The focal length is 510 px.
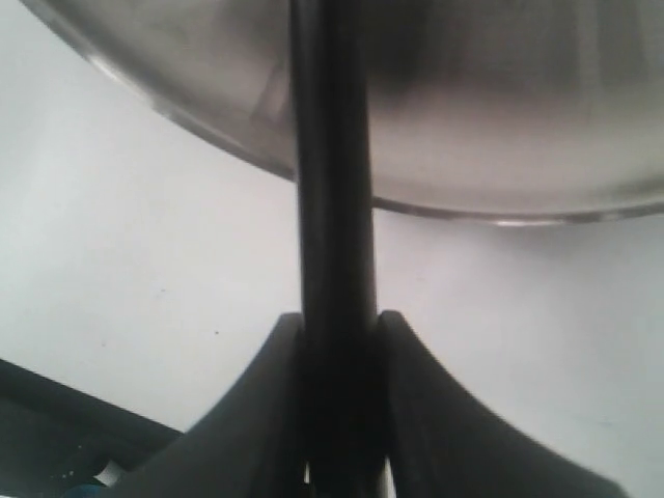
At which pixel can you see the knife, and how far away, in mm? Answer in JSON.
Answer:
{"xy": [332, 197], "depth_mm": 99}

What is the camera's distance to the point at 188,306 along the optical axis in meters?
0.168

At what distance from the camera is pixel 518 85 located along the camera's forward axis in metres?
0.123

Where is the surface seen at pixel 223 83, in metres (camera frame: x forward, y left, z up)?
(0.127, 0.027, 0.036)

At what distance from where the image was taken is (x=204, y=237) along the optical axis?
15.3cm

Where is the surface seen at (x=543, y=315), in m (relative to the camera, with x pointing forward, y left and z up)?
(0.157, -0.065, -0.027)

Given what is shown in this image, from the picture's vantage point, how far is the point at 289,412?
0.258ft

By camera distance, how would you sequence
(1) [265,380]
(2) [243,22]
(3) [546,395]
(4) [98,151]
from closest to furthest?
(1) [265,380] < (2) [243,22] < (4) [98,151] < (3) [546,395]

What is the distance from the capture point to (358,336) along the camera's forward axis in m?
0.100

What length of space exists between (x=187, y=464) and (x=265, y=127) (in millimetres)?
87

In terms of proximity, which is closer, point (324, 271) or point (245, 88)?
point (324, 271)

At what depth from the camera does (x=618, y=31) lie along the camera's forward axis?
0.374 feet

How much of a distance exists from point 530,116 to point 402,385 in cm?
7.7

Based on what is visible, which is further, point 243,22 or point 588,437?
point 588,437

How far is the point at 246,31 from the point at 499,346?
0.121 m

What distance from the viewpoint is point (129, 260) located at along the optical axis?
6.31 inches

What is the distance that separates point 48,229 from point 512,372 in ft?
0.505

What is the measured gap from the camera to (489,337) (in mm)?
164
